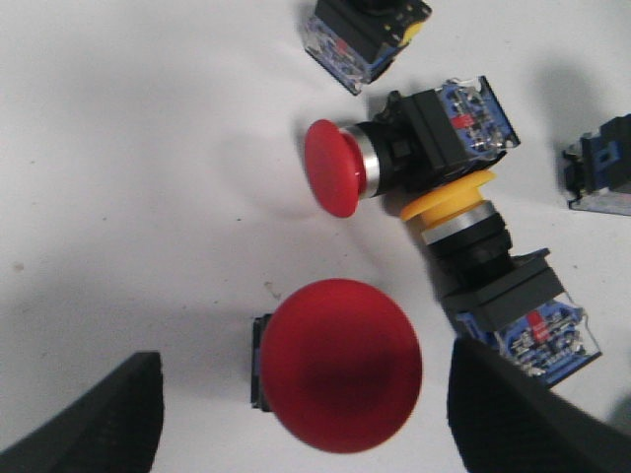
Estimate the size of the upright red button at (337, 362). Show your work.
Real size ≈ 3.9 cm
Endpoints: (280, 305), (402, 427)
Size in the image = √((402 − 280)² + (427 − 305)²) = 173 px
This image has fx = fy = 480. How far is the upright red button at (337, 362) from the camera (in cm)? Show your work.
Distance from the camera = focal length × real size / size in the image = 480 × 3.9 / 173 = 10.8 cm
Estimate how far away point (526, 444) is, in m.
0.077
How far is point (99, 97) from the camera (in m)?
0.191
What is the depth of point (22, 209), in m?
0.177
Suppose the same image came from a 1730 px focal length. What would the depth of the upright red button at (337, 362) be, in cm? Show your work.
Distance from the camera = focal length × real size / size in the image = 1730 × 3.9 / 173 = 39.0 cm
